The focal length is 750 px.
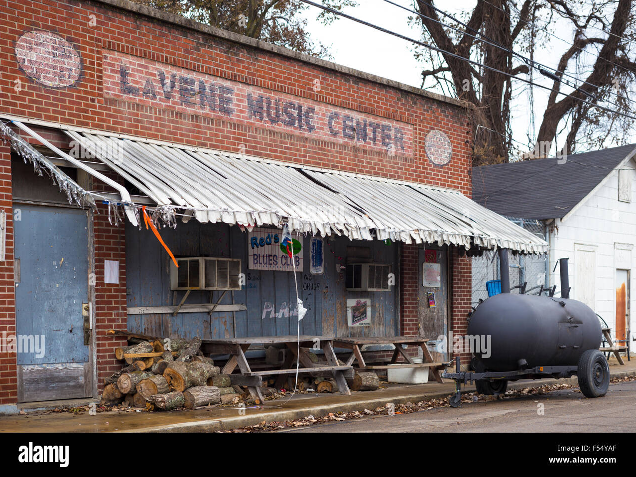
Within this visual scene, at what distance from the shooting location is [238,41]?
12202 millimetres

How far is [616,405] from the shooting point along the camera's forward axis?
1078 centimetres

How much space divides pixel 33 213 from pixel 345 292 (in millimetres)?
5982

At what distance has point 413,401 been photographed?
11.5 metres

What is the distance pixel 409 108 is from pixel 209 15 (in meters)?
15.6

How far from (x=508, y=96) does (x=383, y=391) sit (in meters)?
23.7

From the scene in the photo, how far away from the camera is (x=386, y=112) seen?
14.7 metres

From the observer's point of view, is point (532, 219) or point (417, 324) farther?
point (532, 219)

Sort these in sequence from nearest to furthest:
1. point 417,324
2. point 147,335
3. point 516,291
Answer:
point 147,335
point 417,324
point 516,291

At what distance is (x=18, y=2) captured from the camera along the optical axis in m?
9.60

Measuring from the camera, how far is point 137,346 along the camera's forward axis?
1025 cm

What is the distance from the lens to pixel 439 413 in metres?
10.5

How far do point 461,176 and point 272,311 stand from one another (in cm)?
616

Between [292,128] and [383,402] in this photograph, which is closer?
[383,402]

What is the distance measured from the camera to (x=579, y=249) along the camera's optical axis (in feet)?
65.7

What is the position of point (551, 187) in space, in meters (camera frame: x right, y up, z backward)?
(6.68, 1.45, -21.60)

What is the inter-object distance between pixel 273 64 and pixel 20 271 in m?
5.58

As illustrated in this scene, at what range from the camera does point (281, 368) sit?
12335 millimetres

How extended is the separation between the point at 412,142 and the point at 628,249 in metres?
10.1

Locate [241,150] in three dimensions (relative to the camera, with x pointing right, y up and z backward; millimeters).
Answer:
(-1231, 1428, -12171)

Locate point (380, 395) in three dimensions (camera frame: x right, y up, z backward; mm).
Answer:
(957, -2417, -11595)
